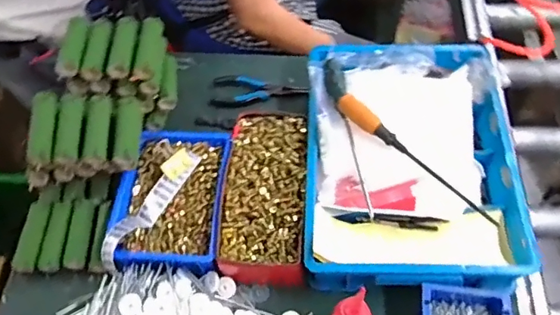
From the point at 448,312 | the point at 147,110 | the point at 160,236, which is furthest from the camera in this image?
the point at 147,110

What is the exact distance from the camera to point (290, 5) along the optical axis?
1206 millimetres

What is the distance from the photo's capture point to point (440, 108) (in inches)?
28.48

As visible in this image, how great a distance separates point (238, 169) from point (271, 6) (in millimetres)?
450

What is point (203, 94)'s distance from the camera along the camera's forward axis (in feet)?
2.759

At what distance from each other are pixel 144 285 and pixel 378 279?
11.80 inches

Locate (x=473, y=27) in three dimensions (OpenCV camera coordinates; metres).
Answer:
(0.371, -0.249, 0.952)

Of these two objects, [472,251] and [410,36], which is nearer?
[472,251]

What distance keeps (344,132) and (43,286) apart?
18.06 inches

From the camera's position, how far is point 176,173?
2.281 ft

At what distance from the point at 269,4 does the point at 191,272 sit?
0.584m

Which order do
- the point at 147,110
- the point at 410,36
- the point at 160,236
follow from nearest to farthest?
1. the point at 160,236
2. the point at 147,110
3. the point at 410,36

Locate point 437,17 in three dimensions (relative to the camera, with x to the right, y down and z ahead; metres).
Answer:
(0.587, -0.519, 1.846)

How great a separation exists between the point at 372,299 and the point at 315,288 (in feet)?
0.247

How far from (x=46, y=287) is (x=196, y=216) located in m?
0.222

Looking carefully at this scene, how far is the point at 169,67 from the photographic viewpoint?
2.528 feet

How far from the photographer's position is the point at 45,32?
80.7 centimetres

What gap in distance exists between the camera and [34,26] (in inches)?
31.13

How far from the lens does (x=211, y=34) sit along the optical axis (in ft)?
3.603

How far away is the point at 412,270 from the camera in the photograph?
23.41 inches

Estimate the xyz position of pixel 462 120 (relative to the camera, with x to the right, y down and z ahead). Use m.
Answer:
(0.265, -0.053, 0.722)

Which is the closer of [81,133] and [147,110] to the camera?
[81,133]
